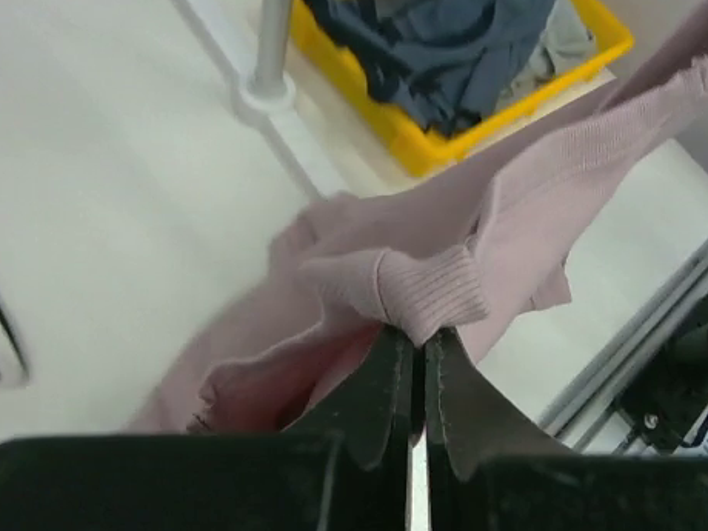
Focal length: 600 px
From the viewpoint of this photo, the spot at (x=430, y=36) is 62.6 cm away.
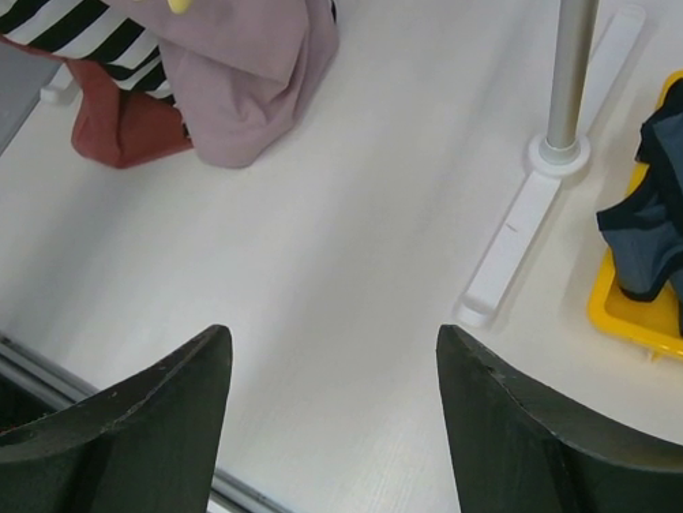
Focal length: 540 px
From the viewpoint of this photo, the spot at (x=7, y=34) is 48.5 cm away.
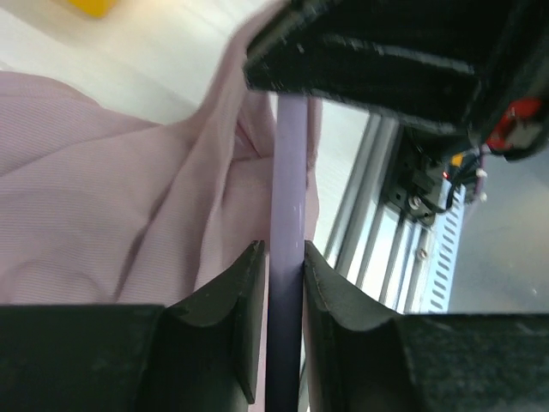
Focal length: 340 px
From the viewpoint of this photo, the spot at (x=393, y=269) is 32.8 cm away.
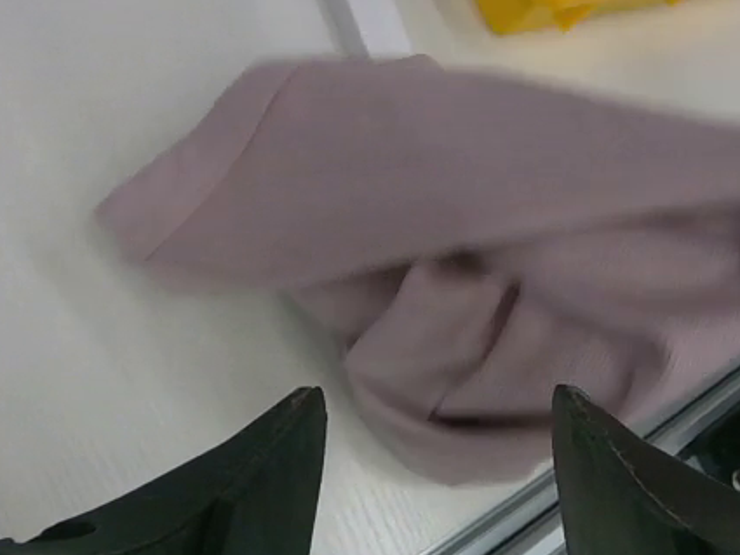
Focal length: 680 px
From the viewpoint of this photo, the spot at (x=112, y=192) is 29.5 cm away.
